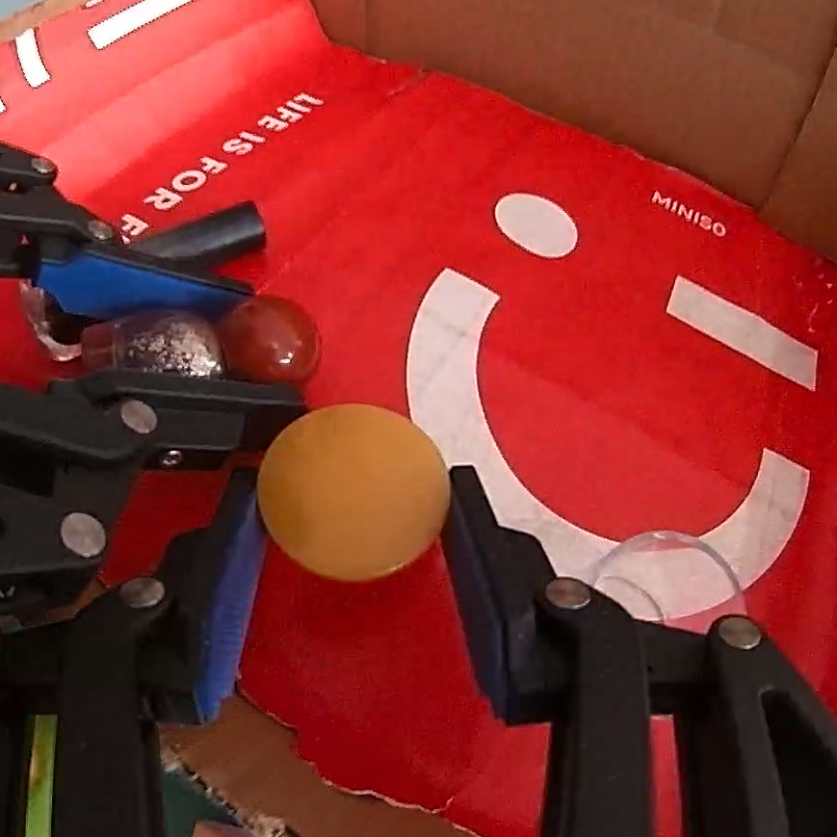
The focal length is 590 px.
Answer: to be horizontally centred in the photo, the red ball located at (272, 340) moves right.
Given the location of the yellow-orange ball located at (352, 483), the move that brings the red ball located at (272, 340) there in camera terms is 1.8 cm right, 2.8 cm down and 2.2 cm back.
